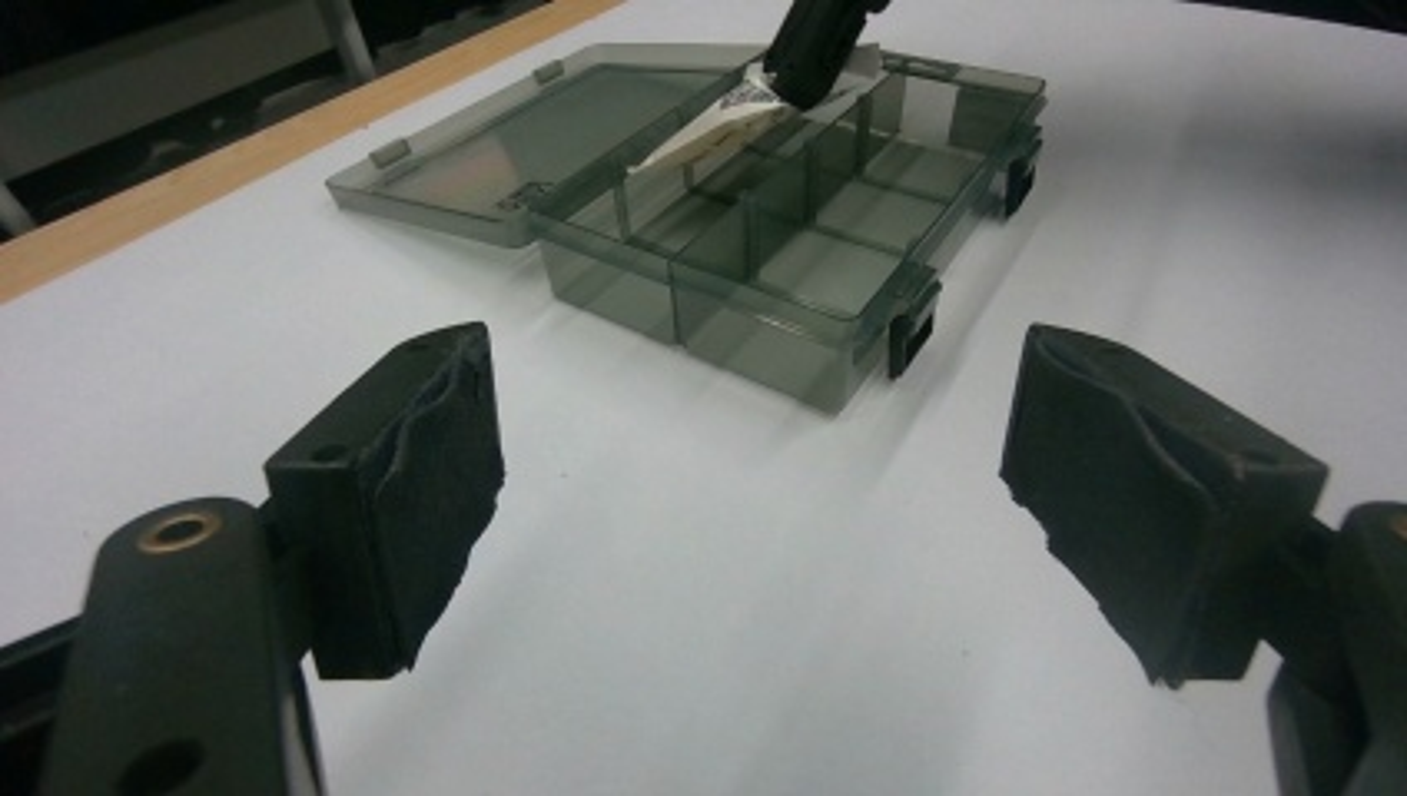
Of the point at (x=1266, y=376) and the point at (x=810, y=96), the point at (x=1266, y=376) is lower.
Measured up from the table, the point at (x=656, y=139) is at 0.04 m.
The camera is 0.17 m above the table.
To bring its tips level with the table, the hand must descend 0.10 m.
